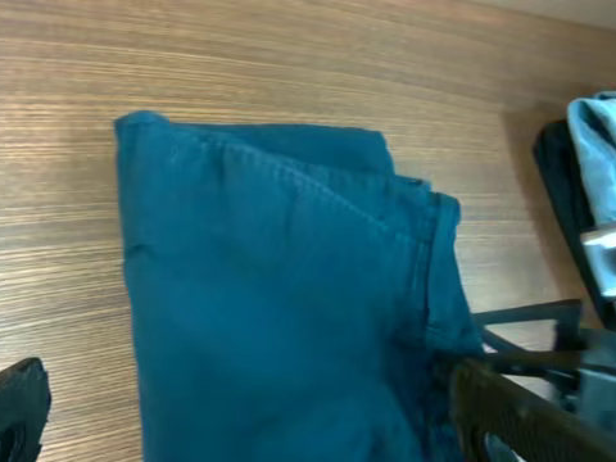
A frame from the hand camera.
In the photo, does the cloth at pixel <300, 320> appear to the left of the hand? Answer in JSON.
=> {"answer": false}
Determine if the end effector, advanced 70 mm along its pointing direction, would still be short of the cloth at pixel <300, 320>. Answer in JSON.
=> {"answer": true}
